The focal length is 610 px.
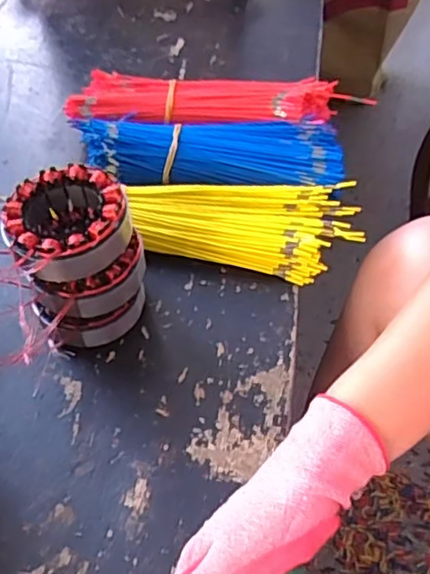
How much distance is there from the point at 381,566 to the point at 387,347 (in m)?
0.690

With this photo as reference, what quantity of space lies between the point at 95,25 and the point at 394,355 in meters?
0.639

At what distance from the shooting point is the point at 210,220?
0.527 meters

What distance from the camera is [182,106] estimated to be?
0.623 meters

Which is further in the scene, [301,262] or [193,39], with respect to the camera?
[193,39]

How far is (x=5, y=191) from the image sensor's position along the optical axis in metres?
0.596

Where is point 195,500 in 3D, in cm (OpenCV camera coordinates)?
(-1.4, 14.2, 39.2)

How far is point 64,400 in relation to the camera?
447mm

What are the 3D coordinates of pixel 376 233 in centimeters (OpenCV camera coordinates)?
(32.0, -10.0, 128.7)

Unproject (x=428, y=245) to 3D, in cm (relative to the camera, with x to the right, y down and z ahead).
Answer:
(17.6, -3.1, 53.5)

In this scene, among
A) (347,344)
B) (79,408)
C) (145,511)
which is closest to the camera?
(145,511)

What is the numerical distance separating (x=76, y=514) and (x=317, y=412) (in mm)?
185

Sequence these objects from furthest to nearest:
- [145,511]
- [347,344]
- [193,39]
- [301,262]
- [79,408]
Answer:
1. [193,39]
2. [347,344]
3. [301,262]
4. [79,408]
5. [145,511]

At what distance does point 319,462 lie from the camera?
30.0 cm

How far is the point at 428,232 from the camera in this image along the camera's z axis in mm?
545

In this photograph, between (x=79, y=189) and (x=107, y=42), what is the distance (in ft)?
1.316

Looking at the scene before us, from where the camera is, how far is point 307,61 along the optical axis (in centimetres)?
75.4

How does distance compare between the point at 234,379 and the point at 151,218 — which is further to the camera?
the point at 151,218

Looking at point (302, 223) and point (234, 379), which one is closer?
point (234, 379)

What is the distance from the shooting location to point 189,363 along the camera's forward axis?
0.465m

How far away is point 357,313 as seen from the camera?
0.570 meters

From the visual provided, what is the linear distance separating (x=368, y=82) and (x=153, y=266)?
1.193 m

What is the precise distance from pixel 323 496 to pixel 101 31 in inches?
26.53
